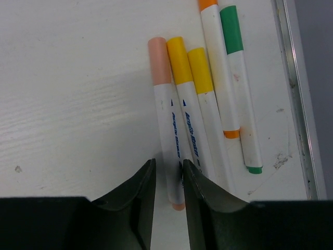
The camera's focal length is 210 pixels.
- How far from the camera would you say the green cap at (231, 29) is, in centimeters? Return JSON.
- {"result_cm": 13.8}
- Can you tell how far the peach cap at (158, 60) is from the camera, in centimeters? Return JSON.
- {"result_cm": 13.5}
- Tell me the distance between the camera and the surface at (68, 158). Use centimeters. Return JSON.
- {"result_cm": 14.3}
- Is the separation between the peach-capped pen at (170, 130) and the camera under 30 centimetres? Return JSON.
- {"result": true}
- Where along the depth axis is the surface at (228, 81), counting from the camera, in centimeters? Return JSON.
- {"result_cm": 14.4}
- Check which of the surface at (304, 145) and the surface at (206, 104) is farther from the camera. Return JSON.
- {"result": "surface at (304, 145)"}
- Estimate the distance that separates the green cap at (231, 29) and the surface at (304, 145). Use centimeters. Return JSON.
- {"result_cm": 12.2}
